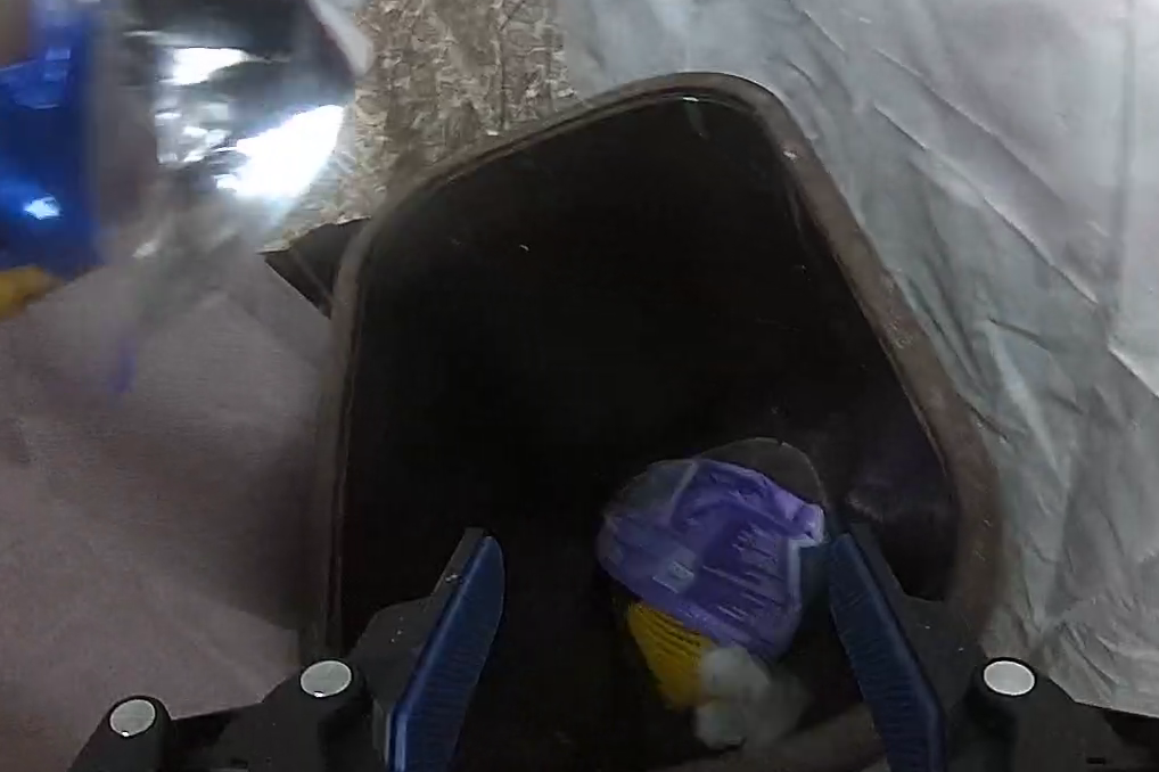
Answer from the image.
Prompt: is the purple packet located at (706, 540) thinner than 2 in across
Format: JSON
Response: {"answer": false}

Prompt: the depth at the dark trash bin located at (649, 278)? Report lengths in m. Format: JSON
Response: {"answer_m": 0.396}

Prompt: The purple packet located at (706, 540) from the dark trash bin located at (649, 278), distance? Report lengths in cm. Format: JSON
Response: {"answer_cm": 17.8}

